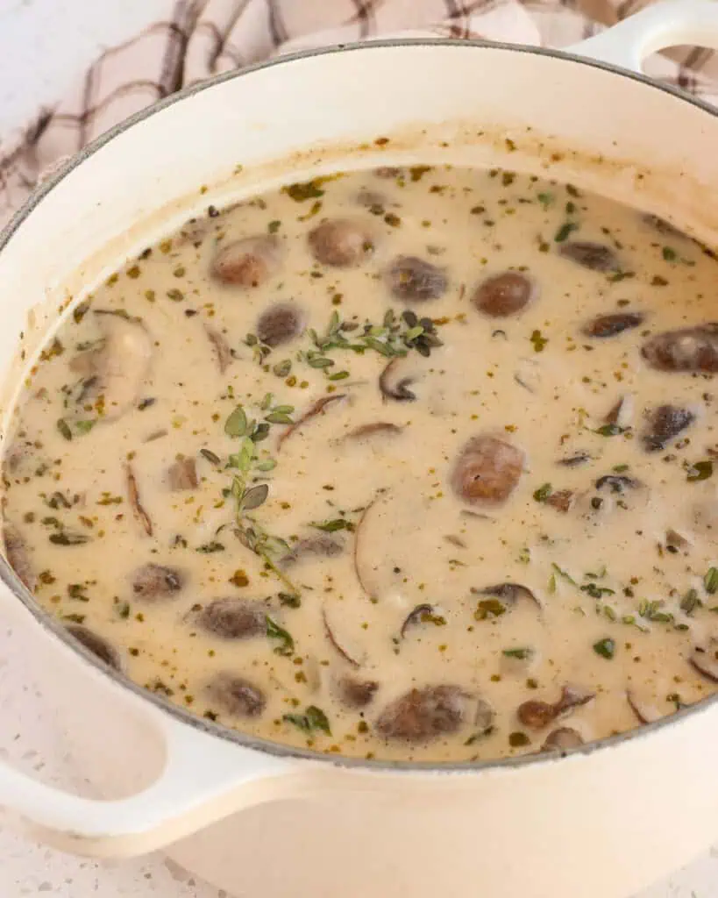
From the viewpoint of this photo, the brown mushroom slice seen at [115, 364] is 642 millimeters away.
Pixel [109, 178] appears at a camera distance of 661 millimeters.
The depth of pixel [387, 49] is 674 millimeters.
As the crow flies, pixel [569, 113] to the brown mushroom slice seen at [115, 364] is 178 millimeters.
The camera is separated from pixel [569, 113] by 689 millimeters.
